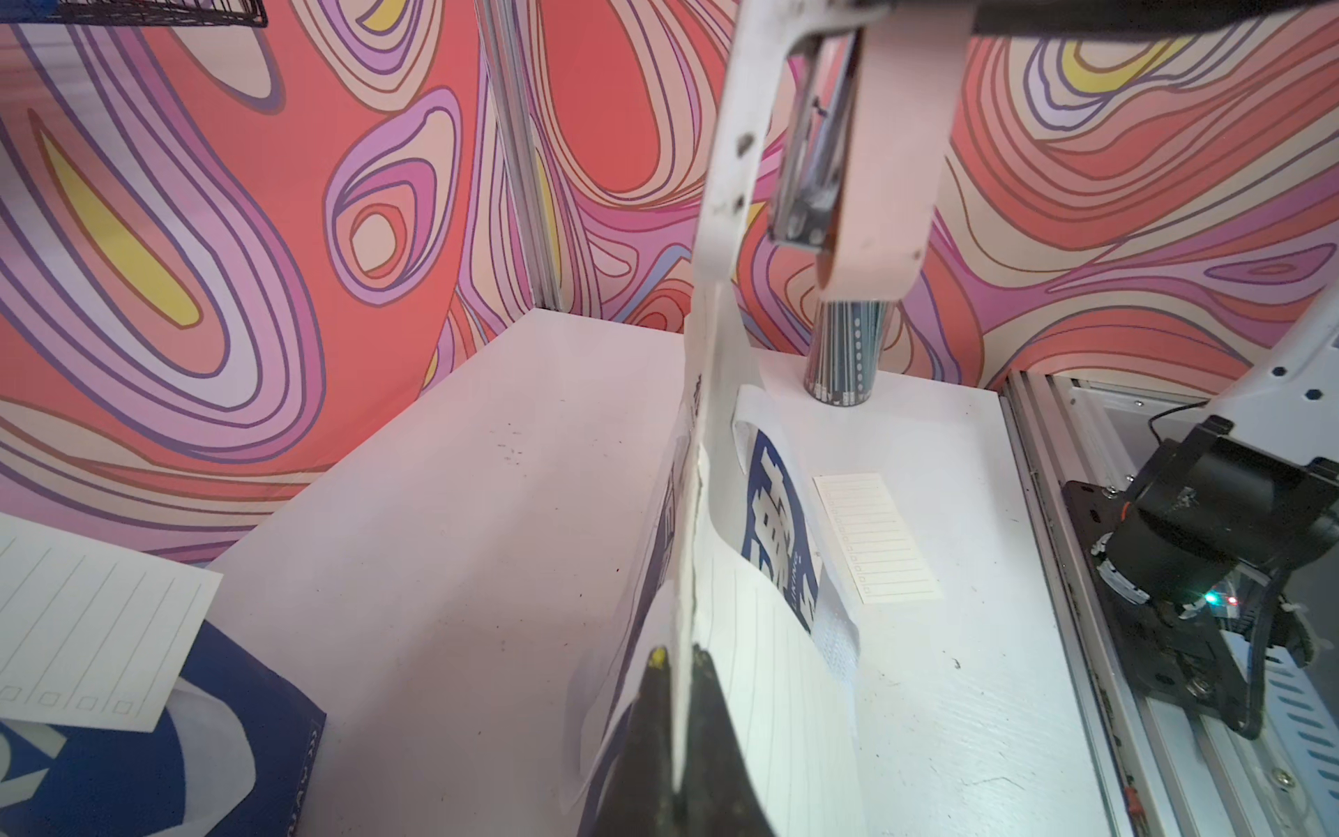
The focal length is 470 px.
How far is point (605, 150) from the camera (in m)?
0.669
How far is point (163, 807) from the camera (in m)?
0.188
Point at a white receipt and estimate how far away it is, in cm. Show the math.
Pixel: (890, 570)
Opposite edges: (851, 474), (903, 600)
Size in pixels = sqrt((903 - 851)**2 + (600 - 474)**2) = 136 px
Real size ~ 12.9 cm
Distance from the camera = focal length * real size / size in pixels = 470 * 12.9 / 136 = 44.6 cm
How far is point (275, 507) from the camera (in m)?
0.490
